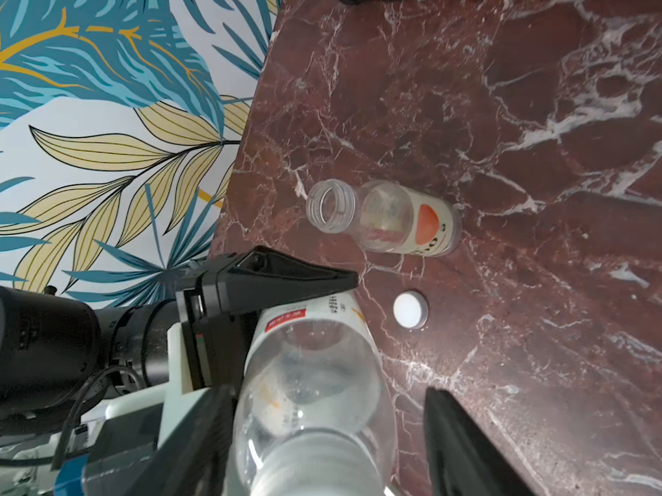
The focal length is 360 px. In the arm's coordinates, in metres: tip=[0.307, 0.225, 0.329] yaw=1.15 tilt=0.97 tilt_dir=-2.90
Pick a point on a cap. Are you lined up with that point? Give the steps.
Cap: at (313, 488)
Going straight down, the gripper lands at: (560, 334)
Offset right in the picture ~ -0.003 m
Offset up in the picture ~ -0.018 m
Picture right, in the arm's axes = (cos(yaw), sin(yaw)) = (cos(1.15), sin(1.15)) = (0.408, 0.913)
Picture up, in the arm's axes = (-sin(yaw), cos(yaw)) = (-0.913, 0.408)
Move = offset right * picture right + offset up * picture up = -0.003 * (0.408, 0.913) + (-0.018) * (-0.913, 0.408) = (0.015, -0.010) m
Target = tip + move = (0.307, 0.225) + (0.015, -0.010) = (0.322, 0.215) m
Distance to move = sqrt(0.015**2 + (-0.010)**2) = 0.018 m
Lined up (within 0.02 m)? 0.018 < 0.02, so yes
